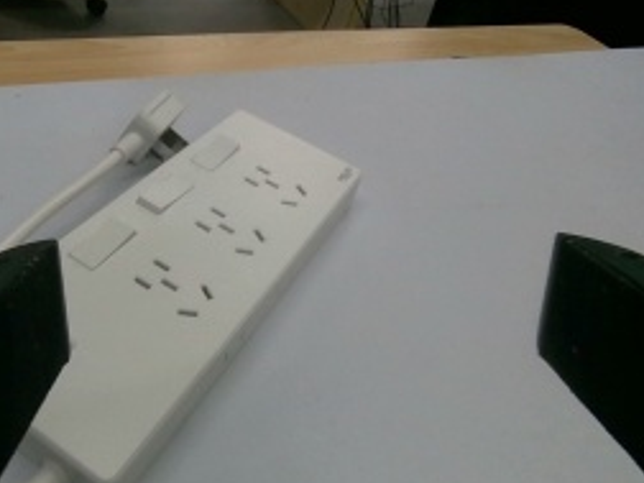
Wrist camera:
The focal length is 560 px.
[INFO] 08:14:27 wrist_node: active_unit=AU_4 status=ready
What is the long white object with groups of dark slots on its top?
A power strip.
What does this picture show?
It shows a white power strip with its plug lying on a pale table, seen between two dark gripper fingers.
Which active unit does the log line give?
AU_4
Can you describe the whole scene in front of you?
A white power strip with three groups of sockets and three switches lies at an angle on a pale, smooth tabletop, with its plug and cable beside it. Two dark gripper fingers show at the left and right edges. A light wood-coloured edge runs along the far side of the table, with a dim background beyond it.
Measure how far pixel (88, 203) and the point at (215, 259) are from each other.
88 mm
